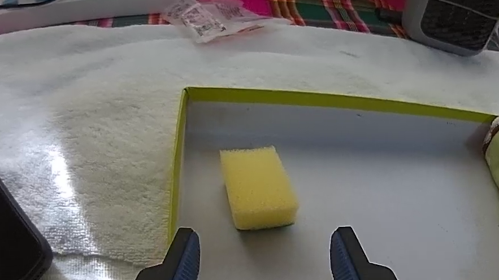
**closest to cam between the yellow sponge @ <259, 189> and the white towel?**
yellow sponge

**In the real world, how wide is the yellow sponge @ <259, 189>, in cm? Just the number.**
2.9

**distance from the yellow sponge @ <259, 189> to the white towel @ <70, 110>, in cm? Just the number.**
13.6

